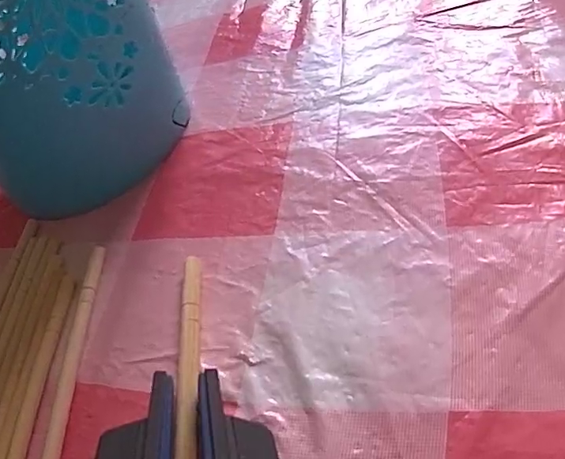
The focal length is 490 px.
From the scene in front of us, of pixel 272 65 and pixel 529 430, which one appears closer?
pixel 529 430

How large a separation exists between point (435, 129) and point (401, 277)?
0.06 m

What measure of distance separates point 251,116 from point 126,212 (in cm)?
6.6

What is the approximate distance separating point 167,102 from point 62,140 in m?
0.05

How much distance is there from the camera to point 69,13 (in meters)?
0.14

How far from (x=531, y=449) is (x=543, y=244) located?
2.35 inches

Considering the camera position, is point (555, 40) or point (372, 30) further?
point (372, 30)

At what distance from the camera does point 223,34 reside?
0.26 metres

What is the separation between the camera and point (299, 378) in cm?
12.3

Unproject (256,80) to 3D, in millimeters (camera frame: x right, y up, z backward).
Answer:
(-10, 69, -219)

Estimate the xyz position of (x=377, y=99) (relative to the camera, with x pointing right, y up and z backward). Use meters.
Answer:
(0.039, 0.052, -0.189)

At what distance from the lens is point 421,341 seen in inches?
4.78

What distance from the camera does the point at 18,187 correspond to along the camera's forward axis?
177 millimetres

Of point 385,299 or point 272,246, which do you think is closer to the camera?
point 385,299

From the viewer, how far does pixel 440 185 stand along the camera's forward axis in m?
0.15

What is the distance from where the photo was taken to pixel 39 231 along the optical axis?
192 millimetres

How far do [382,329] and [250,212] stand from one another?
0.208ft

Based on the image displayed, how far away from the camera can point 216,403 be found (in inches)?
4.10

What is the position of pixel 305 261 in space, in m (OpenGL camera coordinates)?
(0.007, -0.010, -0.148)

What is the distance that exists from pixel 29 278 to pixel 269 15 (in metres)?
0.19

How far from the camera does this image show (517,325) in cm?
11.6

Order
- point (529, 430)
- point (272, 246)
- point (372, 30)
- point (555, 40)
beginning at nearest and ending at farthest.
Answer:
point (529, 430) → point (272, 246) → point (555, 40) → point (372, 30)

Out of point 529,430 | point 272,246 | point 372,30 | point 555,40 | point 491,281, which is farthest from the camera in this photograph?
point 372,30
